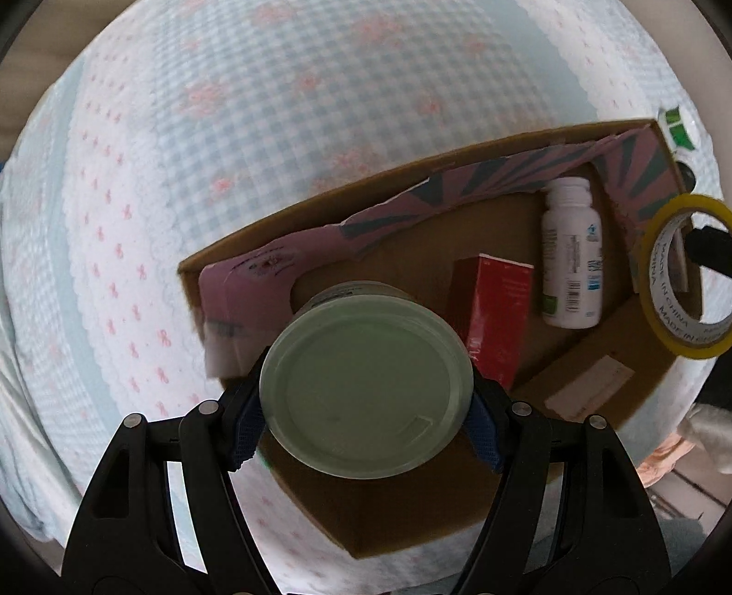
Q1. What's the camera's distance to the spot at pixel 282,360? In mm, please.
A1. About 85 millimeters from the camera.

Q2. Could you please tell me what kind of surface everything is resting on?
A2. A patterned quilt or bedspread

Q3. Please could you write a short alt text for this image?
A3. A gripper holding a round tub over an open cardboard box of small items.

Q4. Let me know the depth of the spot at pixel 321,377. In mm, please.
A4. That's 86 millimeters.

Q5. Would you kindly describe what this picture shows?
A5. A black gripper holds a round container with a pale green top above an open cardboard box containing a red carton and a white bottle, with a roll of yellow tape off to the right.

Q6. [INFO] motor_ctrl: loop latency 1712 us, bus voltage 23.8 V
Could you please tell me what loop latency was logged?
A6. The logged loop latency was 1712 us.

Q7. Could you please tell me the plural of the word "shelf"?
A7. Shelves

